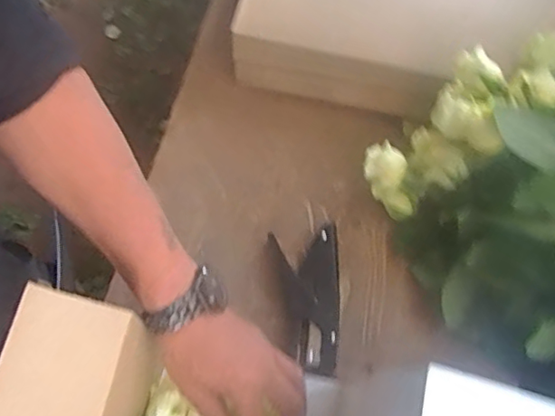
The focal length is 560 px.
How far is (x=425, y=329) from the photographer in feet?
1.814

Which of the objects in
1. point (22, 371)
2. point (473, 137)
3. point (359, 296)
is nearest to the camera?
point (22, 371)

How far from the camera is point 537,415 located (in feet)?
1.084

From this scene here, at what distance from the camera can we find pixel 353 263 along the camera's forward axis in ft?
1.991

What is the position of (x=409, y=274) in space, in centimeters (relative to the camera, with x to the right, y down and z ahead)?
(13.9, 7.0, 58.3)

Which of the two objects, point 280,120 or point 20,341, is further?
point 280,120

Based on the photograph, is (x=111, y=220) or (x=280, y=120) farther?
(x=280, y=120)

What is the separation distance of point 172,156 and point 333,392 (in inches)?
12.67

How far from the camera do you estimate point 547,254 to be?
1.605 ft

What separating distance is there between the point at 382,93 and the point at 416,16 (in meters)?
0.117

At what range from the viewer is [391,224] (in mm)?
616

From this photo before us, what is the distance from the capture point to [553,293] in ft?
1.616

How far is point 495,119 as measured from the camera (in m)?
0.496

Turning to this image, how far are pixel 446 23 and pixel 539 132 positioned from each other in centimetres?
24.2

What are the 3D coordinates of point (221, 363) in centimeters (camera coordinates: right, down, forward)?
(-4.5, 12.4, 44.8)

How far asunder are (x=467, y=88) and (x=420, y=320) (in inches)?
9.64

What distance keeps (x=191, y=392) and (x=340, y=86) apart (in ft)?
1.268

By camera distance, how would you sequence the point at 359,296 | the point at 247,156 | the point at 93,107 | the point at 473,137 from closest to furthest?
the point at 93,107, the point at 473,137, the point at 359,296, the point at 247,156

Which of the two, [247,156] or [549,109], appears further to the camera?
[247,156]

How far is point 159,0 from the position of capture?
162.4 centimetres

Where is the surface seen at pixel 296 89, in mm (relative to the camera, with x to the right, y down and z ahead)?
(23, -143, 671)

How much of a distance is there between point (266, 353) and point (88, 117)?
23.9 centimetres

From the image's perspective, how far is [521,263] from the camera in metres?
0.503
